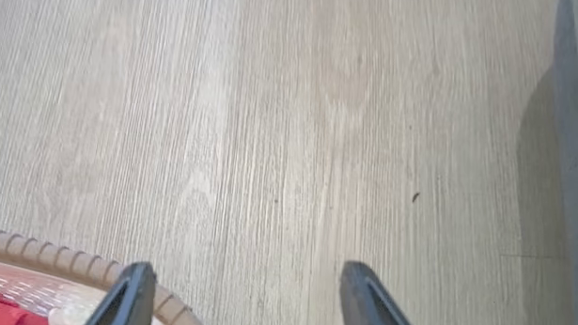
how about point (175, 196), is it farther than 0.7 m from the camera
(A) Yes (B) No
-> B
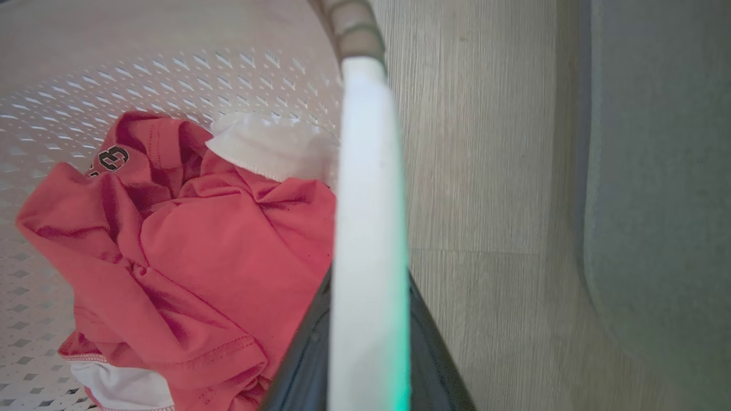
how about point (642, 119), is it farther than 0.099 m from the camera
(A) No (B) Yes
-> B
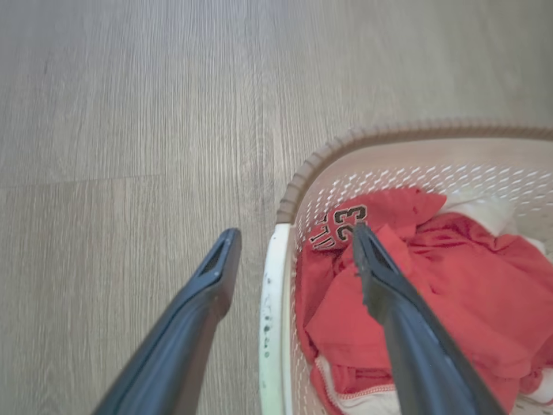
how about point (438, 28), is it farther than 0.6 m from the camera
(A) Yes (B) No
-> B
